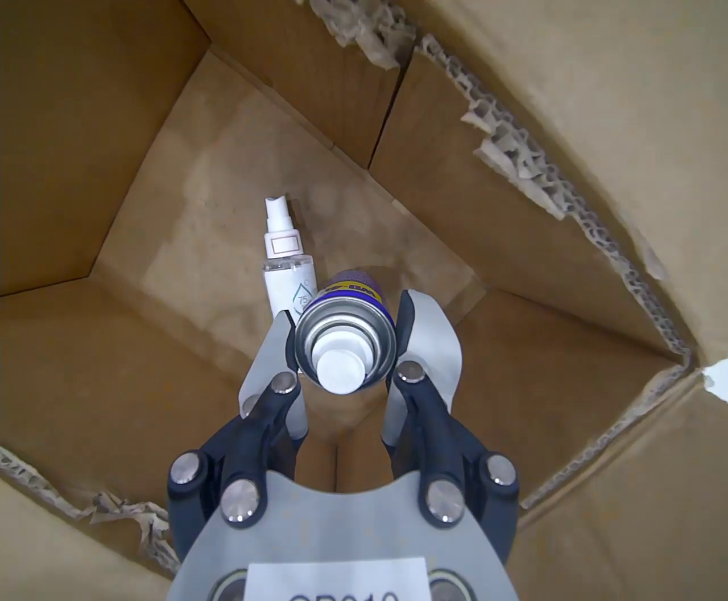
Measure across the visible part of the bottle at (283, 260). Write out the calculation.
Actual size ≈ 3.5 cm
Edge pixels: (264, 263), (311, 256)
Apparent size = sqrt((311 - 264)^2 + (263 - 256)^2) = 48 px
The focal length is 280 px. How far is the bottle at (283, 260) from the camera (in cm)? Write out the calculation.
Depth = focal length * actual size / apparent size = 280 * 3.5 / 48 = 20.4 cm
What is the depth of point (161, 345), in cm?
23.0
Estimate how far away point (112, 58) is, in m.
0.13
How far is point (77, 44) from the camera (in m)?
0.11
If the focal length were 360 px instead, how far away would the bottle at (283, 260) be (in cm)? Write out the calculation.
Depth = focal length * actual size / apparent size = 360 * 3.5 / 48 = 26.2 cm
